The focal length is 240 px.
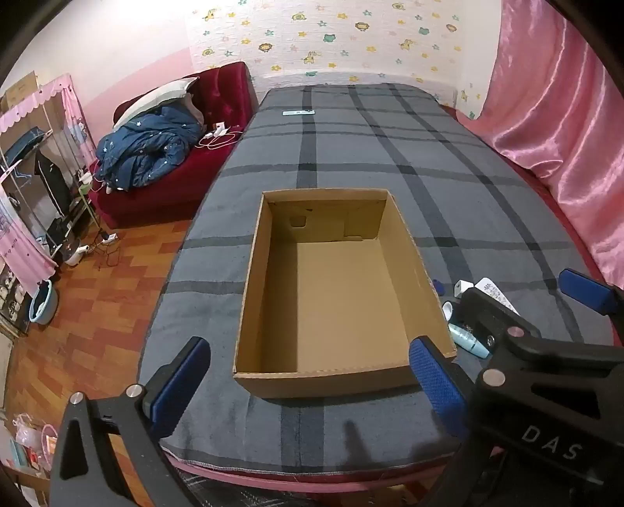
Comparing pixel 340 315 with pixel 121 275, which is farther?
pixel 121 275

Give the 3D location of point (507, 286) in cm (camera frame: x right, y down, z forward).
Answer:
(41.6, 3.3, 37.1)

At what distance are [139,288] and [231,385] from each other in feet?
4.048

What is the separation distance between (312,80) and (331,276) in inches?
66.29

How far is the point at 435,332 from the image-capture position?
9.58 inches

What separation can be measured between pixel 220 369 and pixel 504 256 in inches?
24.17

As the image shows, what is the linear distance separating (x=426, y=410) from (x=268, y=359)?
0.234 m

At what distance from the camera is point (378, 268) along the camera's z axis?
1.381ft

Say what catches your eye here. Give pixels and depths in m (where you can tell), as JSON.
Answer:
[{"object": "blue basin", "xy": [43, 302]}, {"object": "red sofa", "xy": [187, 172], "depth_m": 1.196}, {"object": "grey plaid bed cover", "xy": [390, 156], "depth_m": 0.702}]

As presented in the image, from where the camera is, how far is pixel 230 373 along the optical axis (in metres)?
0.305

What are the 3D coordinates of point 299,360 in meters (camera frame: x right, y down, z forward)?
(-0.011, 0.127, 0.323)

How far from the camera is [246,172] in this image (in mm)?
658

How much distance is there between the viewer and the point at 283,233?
1.472ft

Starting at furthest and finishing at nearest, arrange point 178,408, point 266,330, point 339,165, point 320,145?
point 320,145 → point 339,165 → point 266,330 → point 178,408

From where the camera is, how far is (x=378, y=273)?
0.414m

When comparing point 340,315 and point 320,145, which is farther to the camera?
point 320,145

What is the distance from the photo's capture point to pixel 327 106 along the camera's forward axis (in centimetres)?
110.5

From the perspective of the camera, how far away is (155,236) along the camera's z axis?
1.400 m
